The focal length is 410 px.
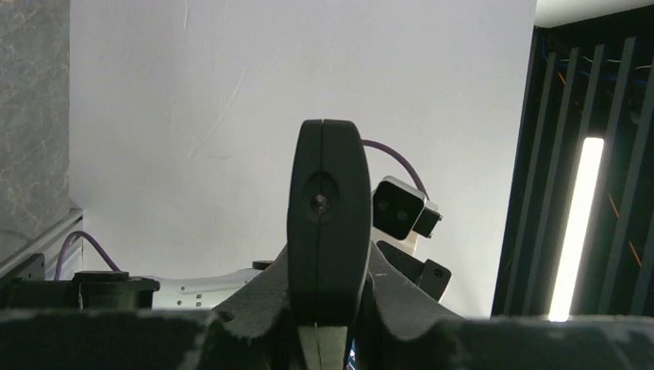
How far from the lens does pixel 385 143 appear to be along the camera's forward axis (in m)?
0.873

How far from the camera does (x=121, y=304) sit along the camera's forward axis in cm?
46.0

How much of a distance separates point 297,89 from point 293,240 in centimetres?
76.2

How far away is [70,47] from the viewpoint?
2.222 ft

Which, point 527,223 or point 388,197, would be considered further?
point 527,223

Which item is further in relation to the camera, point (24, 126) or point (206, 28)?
point (206, 28)

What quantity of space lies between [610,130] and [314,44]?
171.4 cm

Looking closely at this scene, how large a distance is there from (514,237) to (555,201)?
0.356 m

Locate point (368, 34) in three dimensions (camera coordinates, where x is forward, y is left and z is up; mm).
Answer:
(818, -84, 304)

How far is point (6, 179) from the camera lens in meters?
0.455

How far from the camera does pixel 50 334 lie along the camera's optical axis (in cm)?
3.4

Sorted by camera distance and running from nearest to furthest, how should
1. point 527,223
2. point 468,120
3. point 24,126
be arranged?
point 24,126, point 468,120, point 527,223

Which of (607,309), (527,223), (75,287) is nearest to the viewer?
(75,287)

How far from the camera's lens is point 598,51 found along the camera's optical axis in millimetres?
2016

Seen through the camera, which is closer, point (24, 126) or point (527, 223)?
point (24, 126)

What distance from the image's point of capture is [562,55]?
7.339 ft

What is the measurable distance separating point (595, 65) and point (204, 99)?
2.061m

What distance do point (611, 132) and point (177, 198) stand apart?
1.947m

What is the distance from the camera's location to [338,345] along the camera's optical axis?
0.084 meters

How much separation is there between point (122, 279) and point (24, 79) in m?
0.267

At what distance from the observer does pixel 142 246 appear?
781mm

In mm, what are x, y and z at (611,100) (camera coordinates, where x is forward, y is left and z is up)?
(1957, -1404, 418)

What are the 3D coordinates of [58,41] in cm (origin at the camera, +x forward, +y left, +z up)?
(58.9, 38.6, 20.8)
